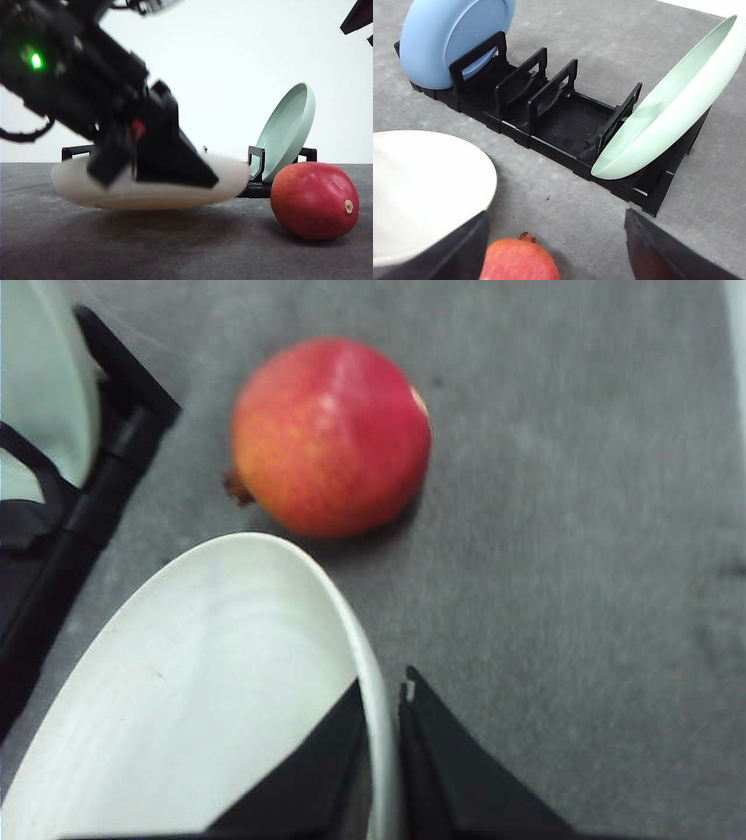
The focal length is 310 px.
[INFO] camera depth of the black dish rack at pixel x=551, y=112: 43.4 cm.
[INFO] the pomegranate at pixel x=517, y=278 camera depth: 23.1 cm.
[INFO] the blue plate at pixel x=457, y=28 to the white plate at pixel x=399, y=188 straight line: 19.5 cm.
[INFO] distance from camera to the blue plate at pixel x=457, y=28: 36.1 cm.
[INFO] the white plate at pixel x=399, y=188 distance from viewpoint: 35.7 cm.
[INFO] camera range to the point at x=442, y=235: 31.9 cm.
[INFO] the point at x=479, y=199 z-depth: 33.3 cm.
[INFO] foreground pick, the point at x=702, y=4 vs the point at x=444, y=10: The point at x=444, y=10.
